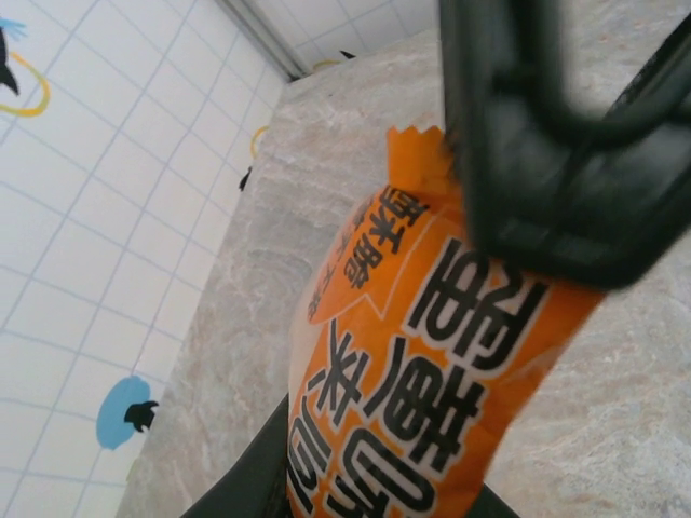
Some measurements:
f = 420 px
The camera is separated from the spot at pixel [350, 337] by 6.4 centimetres.
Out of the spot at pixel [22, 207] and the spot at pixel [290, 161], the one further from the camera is the spot at pixel [290, 161].
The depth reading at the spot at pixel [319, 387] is 6.6 centimetres.
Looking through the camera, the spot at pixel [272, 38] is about 73.9 centimetres away.
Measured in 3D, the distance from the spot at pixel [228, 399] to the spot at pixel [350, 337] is 46.1 centimetres.
